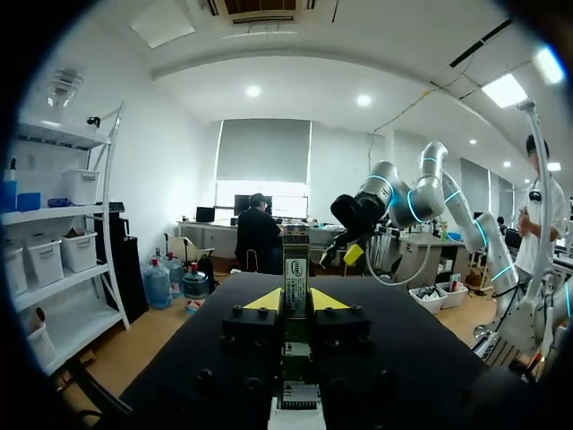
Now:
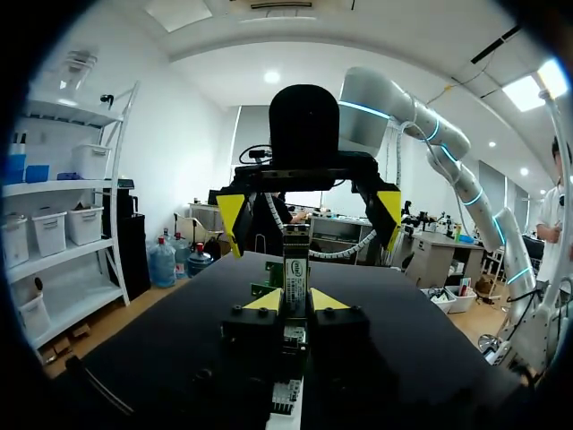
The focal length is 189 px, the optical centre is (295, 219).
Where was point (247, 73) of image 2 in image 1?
[229, 88]
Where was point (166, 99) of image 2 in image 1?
[150, 118]
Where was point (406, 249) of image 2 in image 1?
[394, 252]
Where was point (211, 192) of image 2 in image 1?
[199, 209]
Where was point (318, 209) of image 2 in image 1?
[305, 219]
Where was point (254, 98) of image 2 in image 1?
[237, 113]
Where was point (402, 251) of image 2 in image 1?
[390, 254]
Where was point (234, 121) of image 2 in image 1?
[217, 136]
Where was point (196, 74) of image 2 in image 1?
[179, 91]
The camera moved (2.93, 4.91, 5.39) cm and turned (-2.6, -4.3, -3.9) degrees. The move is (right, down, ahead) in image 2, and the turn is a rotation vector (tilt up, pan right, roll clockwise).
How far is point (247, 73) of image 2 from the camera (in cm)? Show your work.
Same point in image 1: (229, 88)
Lens distortion: too large to triangulate
Depth by eye ≈ 188.3 cm
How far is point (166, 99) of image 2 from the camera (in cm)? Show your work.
Same point in image 1: (150, 118)
Lens distortion: too large to triangulate
Depth by eye ≈ 154.3 cm
